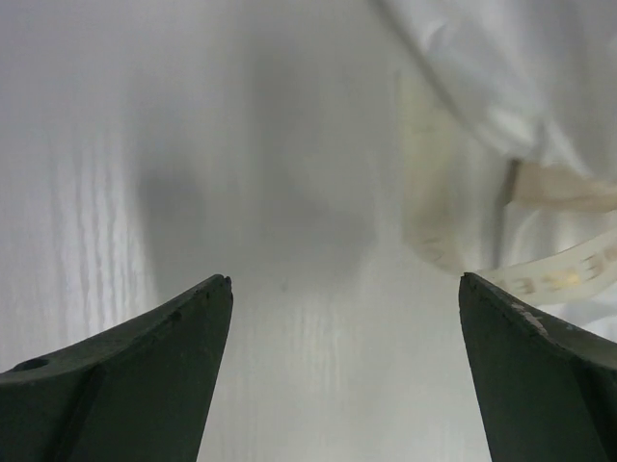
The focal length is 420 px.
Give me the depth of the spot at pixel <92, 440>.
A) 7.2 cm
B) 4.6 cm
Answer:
A)
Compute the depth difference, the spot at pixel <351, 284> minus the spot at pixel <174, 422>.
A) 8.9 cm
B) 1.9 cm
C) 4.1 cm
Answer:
A)
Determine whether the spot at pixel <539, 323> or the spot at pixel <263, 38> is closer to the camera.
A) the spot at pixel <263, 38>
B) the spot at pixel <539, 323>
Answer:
B)
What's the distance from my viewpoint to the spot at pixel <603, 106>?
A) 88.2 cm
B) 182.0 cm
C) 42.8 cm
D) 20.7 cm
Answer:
D)
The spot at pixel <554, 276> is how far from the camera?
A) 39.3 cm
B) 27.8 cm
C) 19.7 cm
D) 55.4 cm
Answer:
C)
